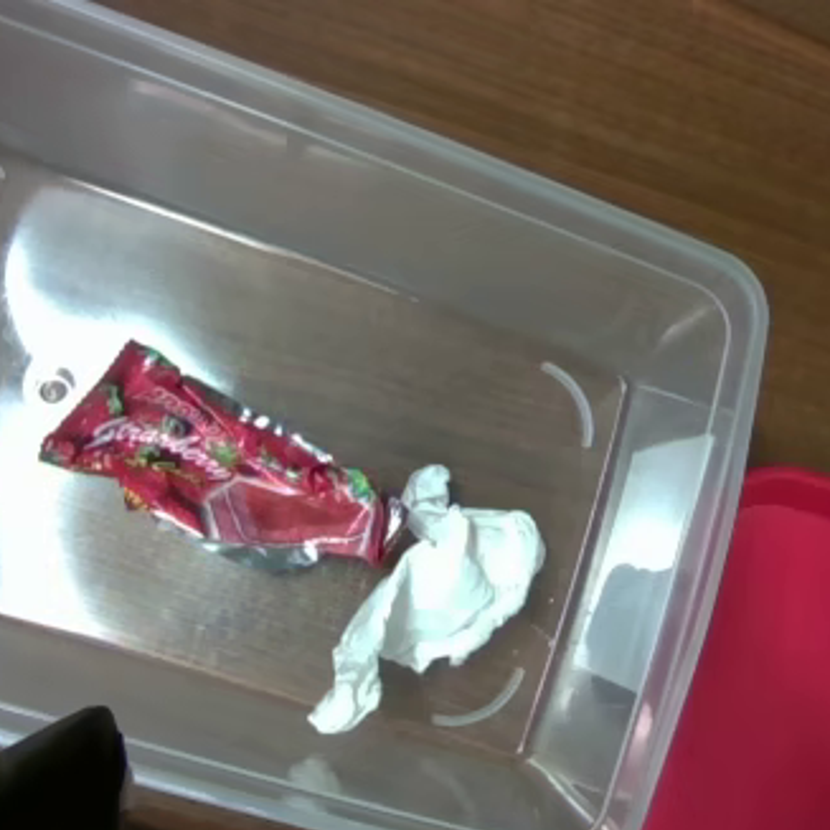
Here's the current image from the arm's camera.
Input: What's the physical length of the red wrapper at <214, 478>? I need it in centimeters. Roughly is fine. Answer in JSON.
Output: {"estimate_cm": 11}
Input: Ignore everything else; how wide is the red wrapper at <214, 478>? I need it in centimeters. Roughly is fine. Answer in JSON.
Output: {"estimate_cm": 5}
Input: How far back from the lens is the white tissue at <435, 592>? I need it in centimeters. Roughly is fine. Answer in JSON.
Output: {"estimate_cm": 28}
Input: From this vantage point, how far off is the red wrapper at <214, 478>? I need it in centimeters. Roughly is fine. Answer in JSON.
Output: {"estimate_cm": 28}
